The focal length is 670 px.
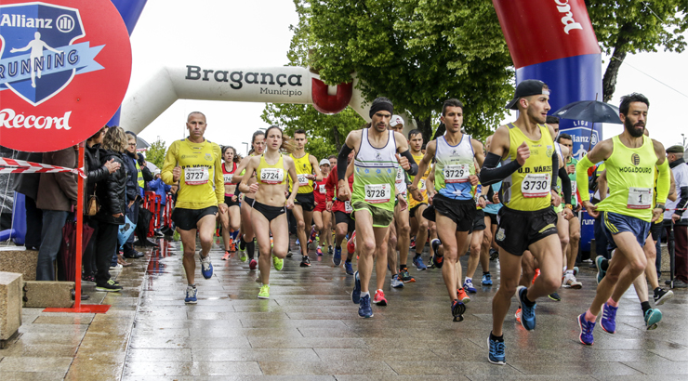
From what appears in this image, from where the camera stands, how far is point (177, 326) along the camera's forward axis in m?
5.83

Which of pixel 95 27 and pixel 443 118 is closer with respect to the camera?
pixel 95 27

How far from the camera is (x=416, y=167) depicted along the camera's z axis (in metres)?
7.26

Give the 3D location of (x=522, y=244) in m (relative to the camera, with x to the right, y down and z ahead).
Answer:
(1.31, 0.40, 4.92)

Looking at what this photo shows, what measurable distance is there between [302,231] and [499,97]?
12278 mm

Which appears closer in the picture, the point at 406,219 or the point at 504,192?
the point at 504,192

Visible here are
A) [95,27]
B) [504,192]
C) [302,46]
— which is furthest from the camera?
[302,46]

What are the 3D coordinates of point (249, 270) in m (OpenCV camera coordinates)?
(-1.51, 1.29, 10.76)

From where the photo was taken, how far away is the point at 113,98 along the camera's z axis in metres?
6.30

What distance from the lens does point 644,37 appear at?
18.5 metres

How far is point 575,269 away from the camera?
10.1m

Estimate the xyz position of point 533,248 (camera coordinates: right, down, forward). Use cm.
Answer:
(139, 43, 493)

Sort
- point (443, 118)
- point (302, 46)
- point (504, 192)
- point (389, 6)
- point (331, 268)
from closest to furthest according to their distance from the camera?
1. point (504, 192)
2. point (443, 118)
3. point (331, 268)
4. point (389, 6)
5. point (302, 46)

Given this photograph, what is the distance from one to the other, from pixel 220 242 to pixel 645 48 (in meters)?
13.2

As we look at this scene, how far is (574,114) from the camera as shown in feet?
35.0

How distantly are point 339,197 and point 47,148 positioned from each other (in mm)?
2823

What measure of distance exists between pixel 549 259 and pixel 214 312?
11.0 ft

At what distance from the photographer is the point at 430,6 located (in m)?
20.6

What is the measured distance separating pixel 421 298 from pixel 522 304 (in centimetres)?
276

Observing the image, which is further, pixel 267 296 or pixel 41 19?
pixel 267 296

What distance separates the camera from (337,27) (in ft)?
80.3

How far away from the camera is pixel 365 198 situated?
23.0 feet

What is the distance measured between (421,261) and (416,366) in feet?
23.0
